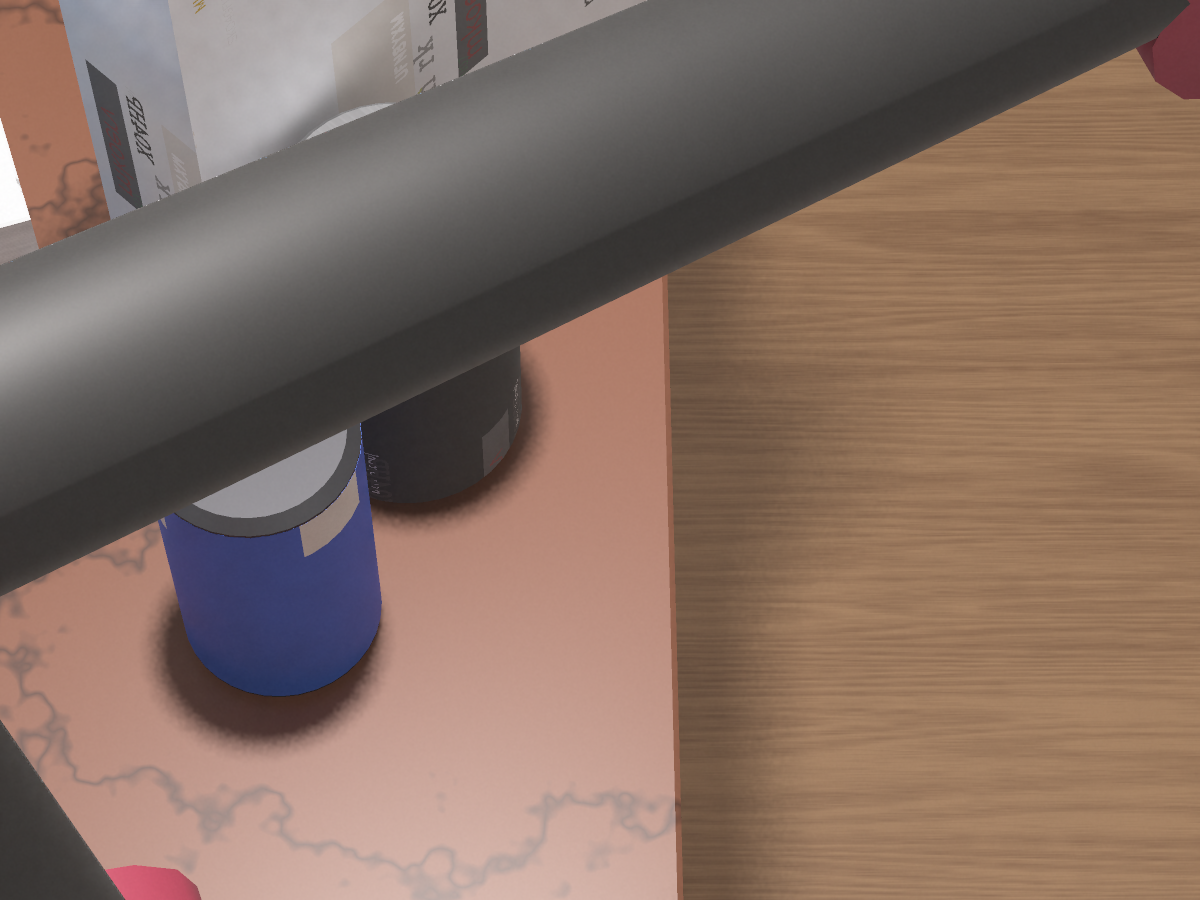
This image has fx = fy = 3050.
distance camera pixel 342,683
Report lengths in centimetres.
100.8 cm

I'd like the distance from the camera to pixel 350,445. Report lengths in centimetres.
91.4 cm

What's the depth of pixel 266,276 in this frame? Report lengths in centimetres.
58.4 cm

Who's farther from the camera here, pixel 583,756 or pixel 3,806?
Pixel 583,756

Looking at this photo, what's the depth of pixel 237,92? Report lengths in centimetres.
91.5 cm

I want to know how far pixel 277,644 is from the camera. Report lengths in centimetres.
96.6 cm

